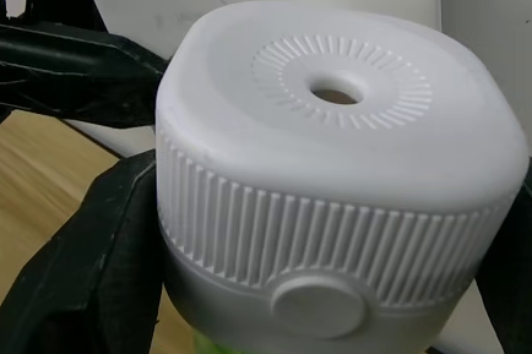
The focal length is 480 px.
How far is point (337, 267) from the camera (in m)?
0.063
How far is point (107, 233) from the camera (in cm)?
6.7
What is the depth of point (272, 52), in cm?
8.5
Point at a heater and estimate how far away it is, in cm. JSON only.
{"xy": [338, 184], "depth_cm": 5.9}
